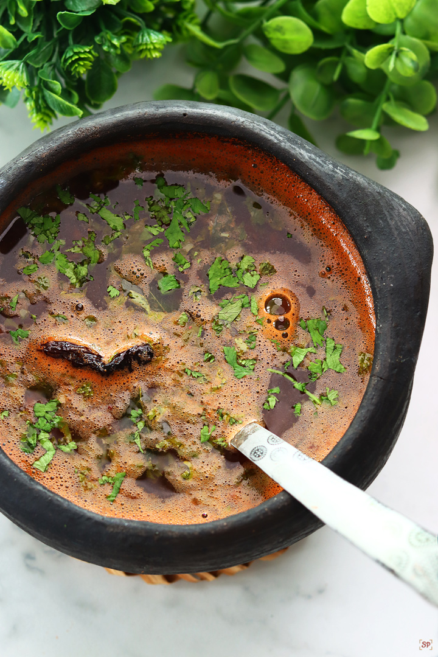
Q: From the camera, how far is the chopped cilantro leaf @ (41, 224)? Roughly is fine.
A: 368mm
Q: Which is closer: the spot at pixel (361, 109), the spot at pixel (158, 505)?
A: the spot at pixel (158, 505)
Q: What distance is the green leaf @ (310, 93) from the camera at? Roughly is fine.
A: 413mm
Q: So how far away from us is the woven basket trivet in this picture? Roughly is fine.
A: 399mm
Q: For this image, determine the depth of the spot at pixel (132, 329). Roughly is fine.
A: 368mm
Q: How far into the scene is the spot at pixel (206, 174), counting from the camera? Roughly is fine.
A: 374mm
